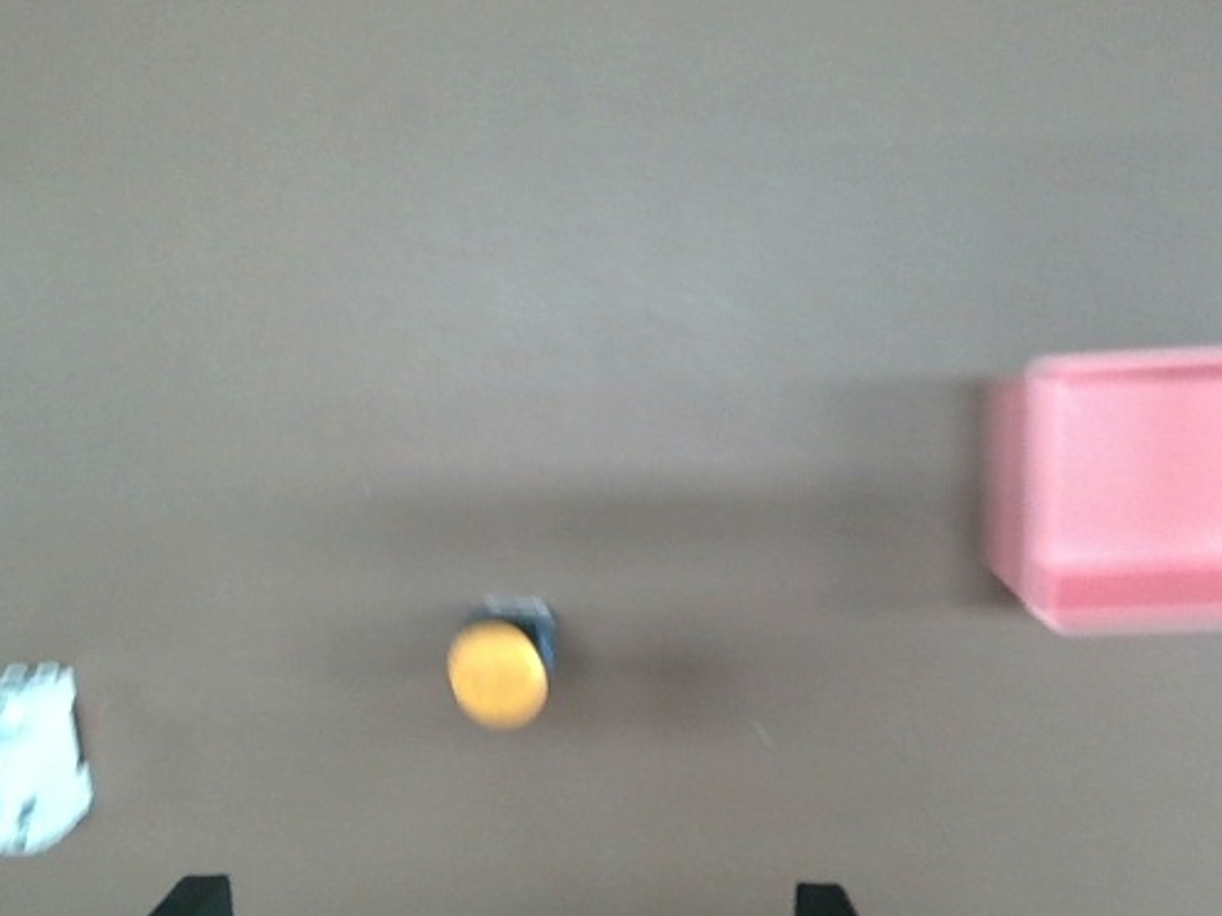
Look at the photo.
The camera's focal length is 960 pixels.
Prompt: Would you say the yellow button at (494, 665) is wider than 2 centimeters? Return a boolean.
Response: true

